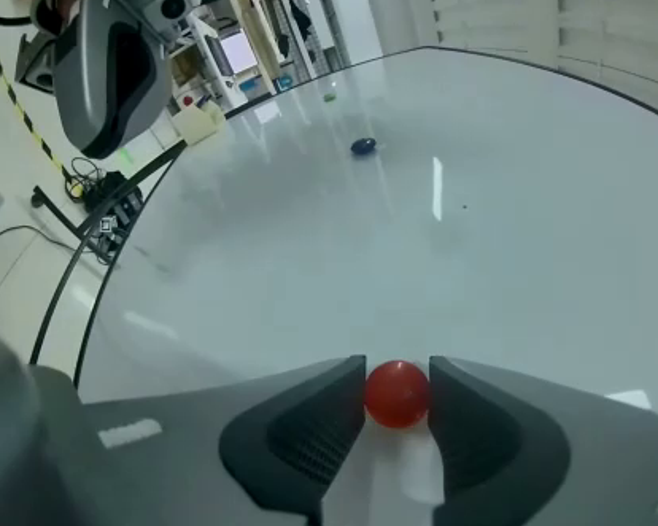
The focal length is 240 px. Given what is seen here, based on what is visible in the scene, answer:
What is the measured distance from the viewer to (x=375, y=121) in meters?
0.324

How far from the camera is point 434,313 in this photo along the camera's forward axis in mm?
128

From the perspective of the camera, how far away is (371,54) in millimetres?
2209

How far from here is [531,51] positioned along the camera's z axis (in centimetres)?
80.1

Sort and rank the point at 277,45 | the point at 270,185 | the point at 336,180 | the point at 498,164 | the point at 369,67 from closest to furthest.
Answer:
1. the point at 498,164
2. the point at 336,180
3. the point at 270,185
4. the point at 369,67
5. the point at 277,45

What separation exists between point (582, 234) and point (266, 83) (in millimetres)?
2788

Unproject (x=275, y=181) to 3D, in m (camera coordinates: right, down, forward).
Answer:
(-0.072, -0.103, 0.309)

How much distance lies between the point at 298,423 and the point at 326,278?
0.111 meters

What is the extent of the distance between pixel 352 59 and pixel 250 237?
9.797 ft

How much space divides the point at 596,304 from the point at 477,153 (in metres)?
0.181

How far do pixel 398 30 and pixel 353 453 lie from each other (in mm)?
3140

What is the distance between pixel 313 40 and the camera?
2100 mm

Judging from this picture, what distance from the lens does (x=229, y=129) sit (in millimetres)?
680

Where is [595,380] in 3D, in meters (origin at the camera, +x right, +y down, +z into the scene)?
(0.124, 0.064, 0.065)

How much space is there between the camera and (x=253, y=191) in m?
0.317

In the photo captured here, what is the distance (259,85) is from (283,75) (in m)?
0.310

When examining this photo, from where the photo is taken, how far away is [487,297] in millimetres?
118

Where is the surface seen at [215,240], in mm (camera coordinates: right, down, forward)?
(-131, -24, 279)

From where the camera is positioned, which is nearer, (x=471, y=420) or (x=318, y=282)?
(x=471, y=420)

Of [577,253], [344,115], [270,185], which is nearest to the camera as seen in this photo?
[577,253]

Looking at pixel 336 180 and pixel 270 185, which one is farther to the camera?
pixel 270 185

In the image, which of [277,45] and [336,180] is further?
[277,45]

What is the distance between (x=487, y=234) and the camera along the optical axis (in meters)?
0.141
